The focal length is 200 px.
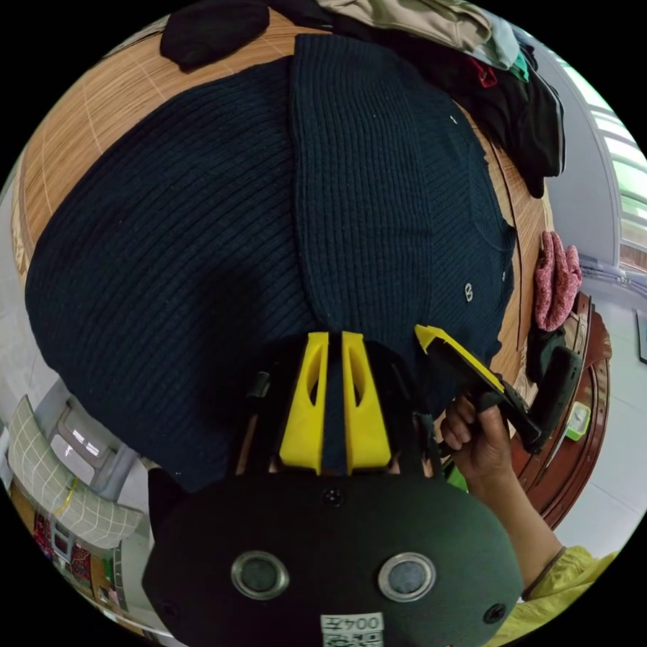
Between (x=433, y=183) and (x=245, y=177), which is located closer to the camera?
(x=245, y=177)

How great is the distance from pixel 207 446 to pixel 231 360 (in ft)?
0.325

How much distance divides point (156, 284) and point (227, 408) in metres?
0.124

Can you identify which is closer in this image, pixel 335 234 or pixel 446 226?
pixel 335 234

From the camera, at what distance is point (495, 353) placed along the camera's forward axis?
407 mm

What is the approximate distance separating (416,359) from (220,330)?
9.65 inches

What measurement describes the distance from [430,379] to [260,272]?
0.289 m

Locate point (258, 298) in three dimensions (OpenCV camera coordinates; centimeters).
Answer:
(-5.3, -2.1, 16.3)

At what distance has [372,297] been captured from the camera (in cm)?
20.6

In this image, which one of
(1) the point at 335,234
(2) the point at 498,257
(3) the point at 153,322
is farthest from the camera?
(2) the point at 498,257

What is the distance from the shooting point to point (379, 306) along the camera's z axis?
0.212 metres

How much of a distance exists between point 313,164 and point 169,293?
0.159 meters

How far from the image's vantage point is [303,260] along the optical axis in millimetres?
168

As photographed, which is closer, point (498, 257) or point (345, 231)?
point (345, 231)

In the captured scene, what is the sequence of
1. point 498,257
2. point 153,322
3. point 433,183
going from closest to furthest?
point 153,322 < point 433,183 < point 498,257

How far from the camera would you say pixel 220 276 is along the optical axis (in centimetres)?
14.6

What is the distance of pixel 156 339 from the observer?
13.3 centimetres

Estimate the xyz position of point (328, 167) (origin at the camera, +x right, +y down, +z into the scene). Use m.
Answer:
(0.003, -0.141, 0.155)

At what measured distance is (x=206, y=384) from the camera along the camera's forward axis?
15.7 centimetres

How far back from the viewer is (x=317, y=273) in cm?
17.6

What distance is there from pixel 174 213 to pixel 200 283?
0.060 m

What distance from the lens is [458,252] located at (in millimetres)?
271

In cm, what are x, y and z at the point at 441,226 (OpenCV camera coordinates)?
(16.5, -14.1, 24.4)
